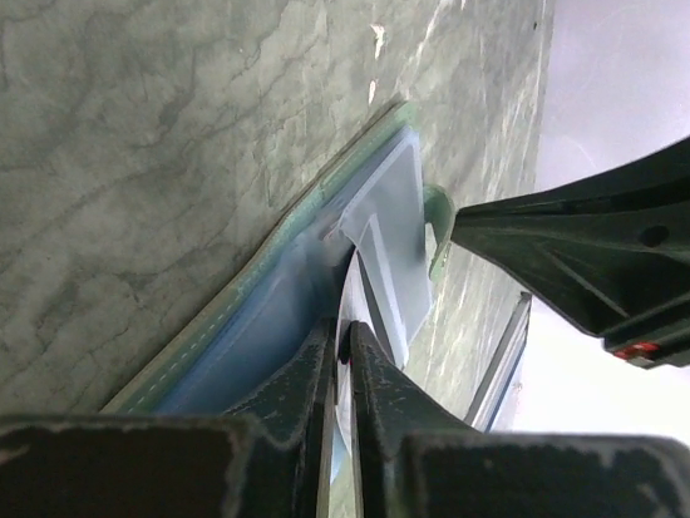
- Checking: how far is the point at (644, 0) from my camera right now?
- 36.3cm
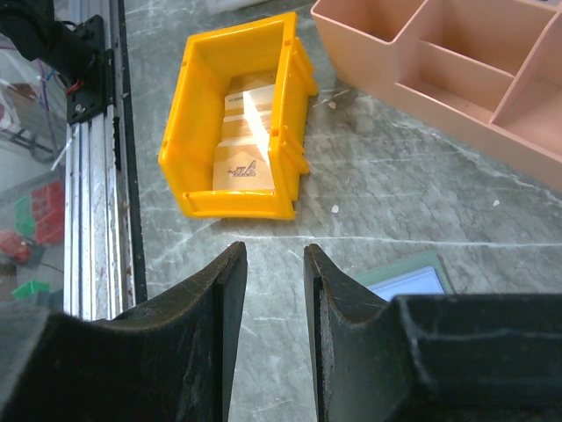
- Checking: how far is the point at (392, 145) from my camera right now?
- 31.9cm
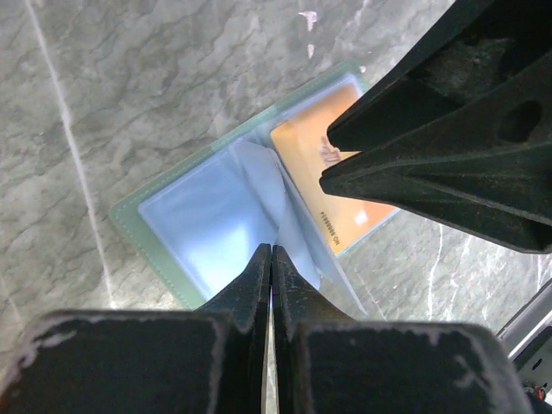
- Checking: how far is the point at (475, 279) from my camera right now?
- 28.8cm
